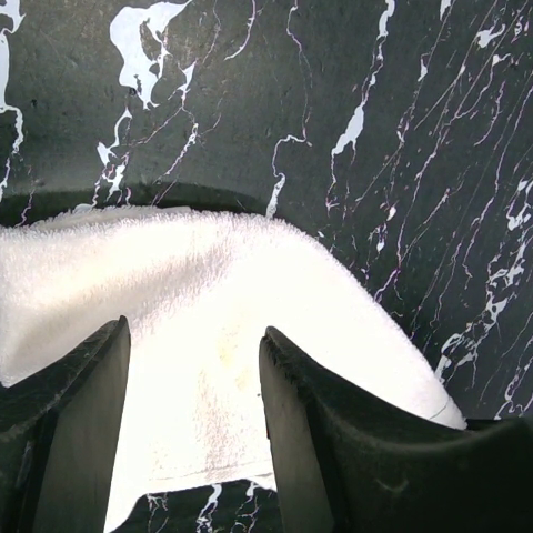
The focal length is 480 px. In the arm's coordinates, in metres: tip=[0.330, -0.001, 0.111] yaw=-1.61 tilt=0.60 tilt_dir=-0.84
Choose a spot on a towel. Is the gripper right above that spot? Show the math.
Towel: at (211, 277)
Where the gripper would land: (121, 245)
Gap right in the image: about 0.044 m
Gap up in the image: about -0.027 m
Image right, in the arm's axes = (cos(yaw), sin(yaw)) = (cos(-1.61), sin(-1.61)) = (-0.039, -0.999)
Image up, in the arm's axes = (-sin(yaw), cos(yaw)) = (0.999, -0.039)
Move = gap right * image right + gap up * image up = 0.044 * (-0.039, -0.999) + (-0.027) * (0.999, -0.039) = (-0.029, -0.043) m
Goal = tip + move = (0.330, -0.001) + (-0.029, -0.043) = (0.301, -0.044) m
Distance to move = sqrt((-0.029)^2 + (-0.043)^2) = 0.052 m
Lined up (within 0.02 m)? 0.052 >= 0.02, so no
